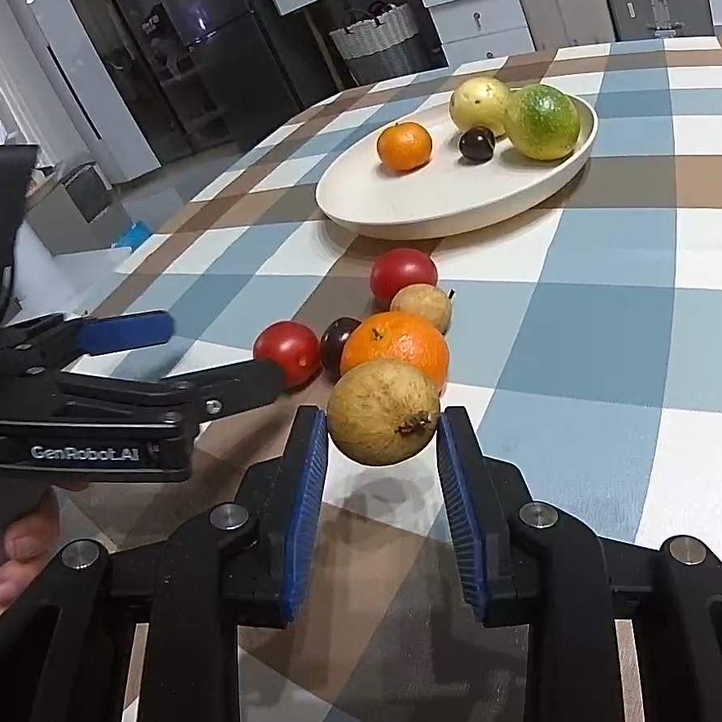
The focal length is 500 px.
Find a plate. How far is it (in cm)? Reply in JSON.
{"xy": [467, 186], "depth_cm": 32.2}
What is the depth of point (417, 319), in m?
0.193
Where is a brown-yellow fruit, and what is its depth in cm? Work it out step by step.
Position in the image: (381, 411)
Edge pixels: (365, 464), (399, 362)
Apparent size = √((399 - 365)² + (464 - 362)²) = 108 px
Actual size ≈ 2.8 cm
Depth = focal length · actual size / apparent size = 500 · 2.8 / 108 = 13.0 cm
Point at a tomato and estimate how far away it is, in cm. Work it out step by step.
Position in the image: (290, 345)
Edge pixels: (266, 328), (315, 374)
Apparent size = √((315 - 266)² + (374 - 328)²) = 67 px
Actual size ≈ 3.2 cm
Depth = focal length · actual size / apparent size = 500 · 3.2 / 67 = 23.9 cm
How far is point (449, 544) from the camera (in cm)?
14.7
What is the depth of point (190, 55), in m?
2.179
